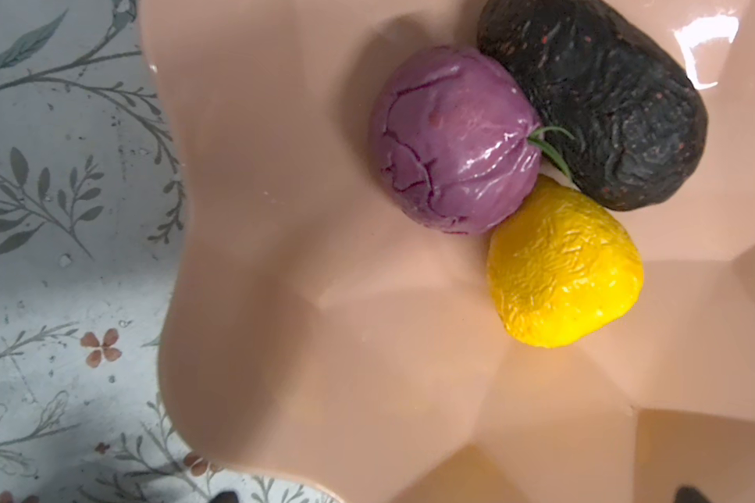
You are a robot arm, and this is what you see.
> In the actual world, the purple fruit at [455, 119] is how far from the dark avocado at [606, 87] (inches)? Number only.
2.0
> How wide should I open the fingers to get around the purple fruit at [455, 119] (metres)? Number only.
0.050
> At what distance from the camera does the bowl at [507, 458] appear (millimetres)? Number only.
184
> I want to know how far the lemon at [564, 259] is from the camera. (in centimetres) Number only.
16.6
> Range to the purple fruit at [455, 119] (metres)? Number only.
0.154
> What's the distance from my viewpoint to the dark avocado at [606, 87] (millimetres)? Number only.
168
